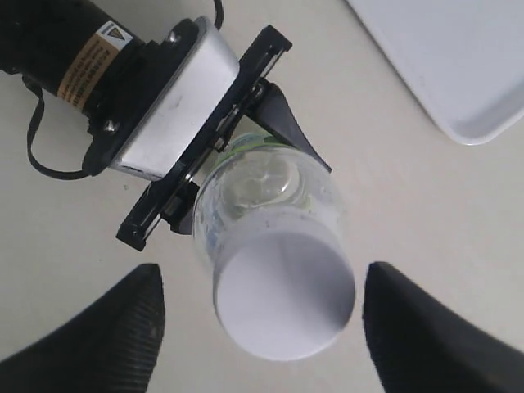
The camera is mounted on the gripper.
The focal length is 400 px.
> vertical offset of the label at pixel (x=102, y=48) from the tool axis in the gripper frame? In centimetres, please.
Up: 6.3 cm
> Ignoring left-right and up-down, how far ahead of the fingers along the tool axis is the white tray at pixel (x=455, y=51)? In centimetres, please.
Around 27.0 cm
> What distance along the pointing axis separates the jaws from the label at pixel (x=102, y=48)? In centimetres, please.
Around 14.0 cm
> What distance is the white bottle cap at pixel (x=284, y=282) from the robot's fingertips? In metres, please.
Around 0.012 m
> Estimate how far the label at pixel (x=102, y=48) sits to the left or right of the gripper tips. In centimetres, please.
Left: 8.9 cm
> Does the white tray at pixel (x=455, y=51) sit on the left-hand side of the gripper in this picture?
Nope
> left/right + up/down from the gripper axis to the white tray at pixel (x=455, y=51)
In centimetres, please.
Right: 17.2 cm; up: 5.5 cm
